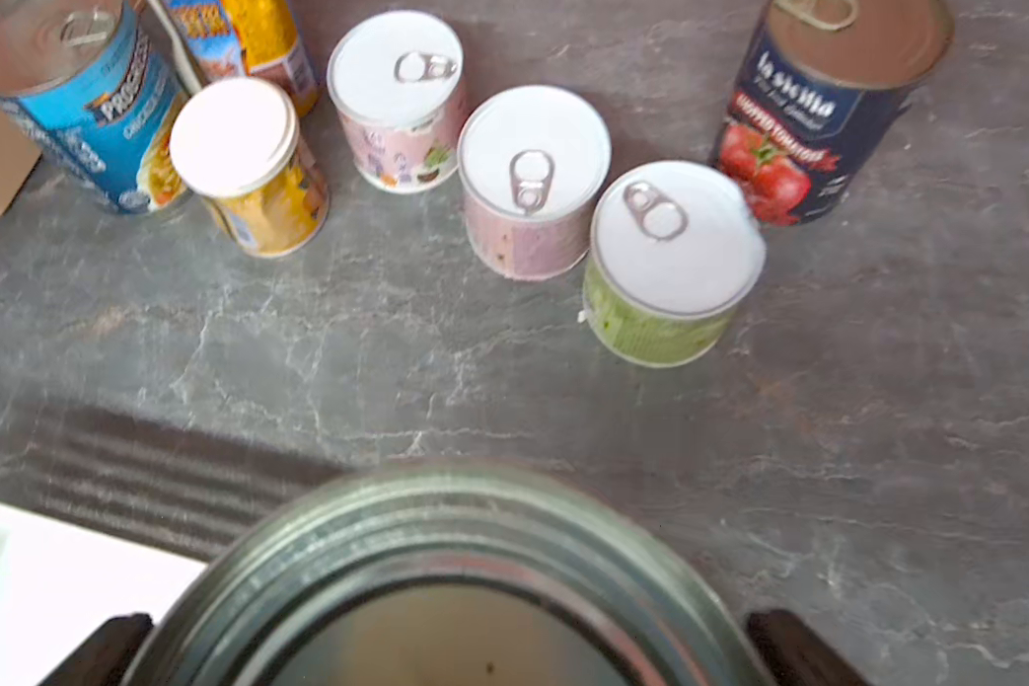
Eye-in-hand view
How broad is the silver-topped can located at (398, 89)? 6.9 cm
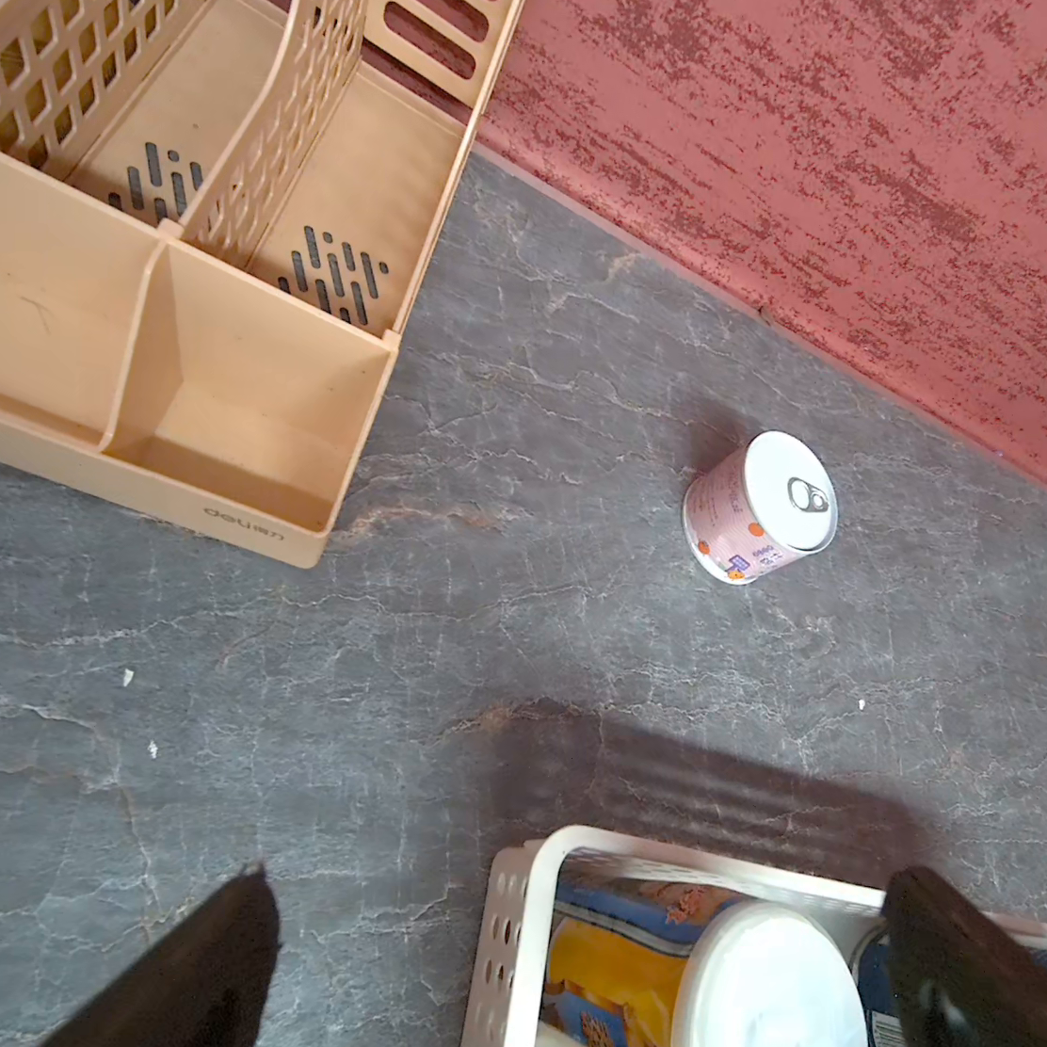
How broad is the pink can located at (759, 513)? 9.6 cm
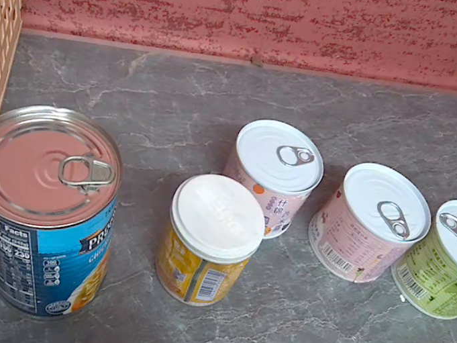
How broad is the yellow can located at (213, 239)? 5.9 cm
